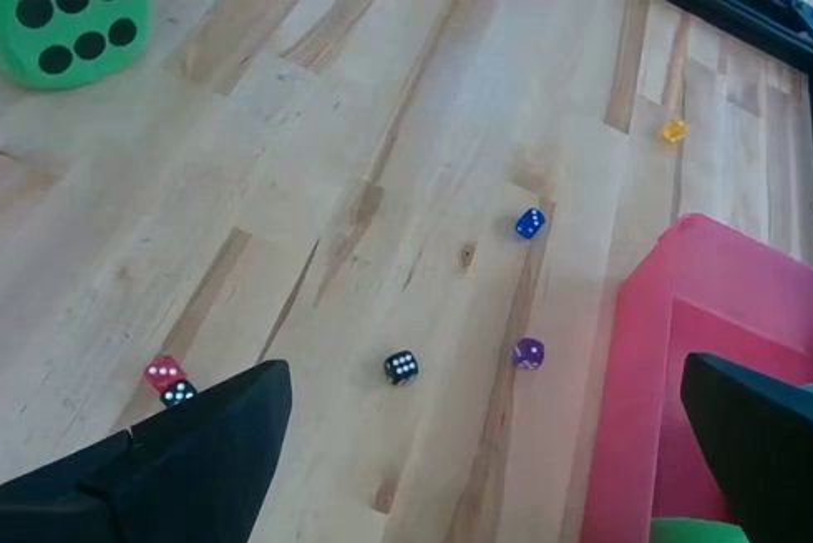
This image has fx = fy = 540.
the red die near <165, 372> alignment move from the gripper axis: left: 140mm, down: 63mm
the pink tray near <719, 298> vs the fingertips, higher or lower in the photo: higher
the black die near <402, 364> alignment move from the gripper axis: left: 34mm, down: 73mm
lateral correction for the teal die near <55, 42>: left: 213mm
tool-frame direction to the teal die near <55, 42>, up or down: up
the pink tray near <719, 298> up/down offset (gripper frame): down: 69mm
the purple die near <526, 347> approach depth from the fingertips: 180mm
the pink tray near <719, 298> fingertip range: 298mm
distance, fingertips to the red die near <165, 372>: 197mm
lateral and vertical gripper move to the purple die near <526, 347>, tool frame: right: 33mm, down: 77mm
